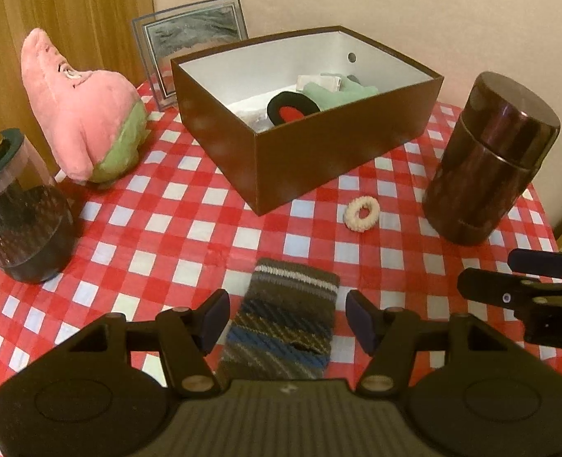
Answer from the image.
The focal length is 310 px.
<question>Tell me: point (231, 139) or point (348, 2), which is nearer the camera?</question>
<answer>point (231, 139)</answer>
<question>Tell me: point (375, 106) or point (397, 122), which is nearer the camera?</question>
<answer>point (375, 106)</answer>
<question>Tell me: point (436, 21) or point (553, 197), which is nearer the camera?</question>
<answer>point (436, 21)</answer>
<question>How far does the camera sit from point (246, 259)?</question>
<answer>Estimated at 32.2 cm.</answer>
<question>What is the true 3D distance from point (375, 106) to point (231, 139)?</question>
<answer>Estimated: 17.1 cm.</answer>
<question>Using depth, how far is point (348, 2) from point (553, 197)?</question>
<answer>About 83.4 cm apart.</answer>
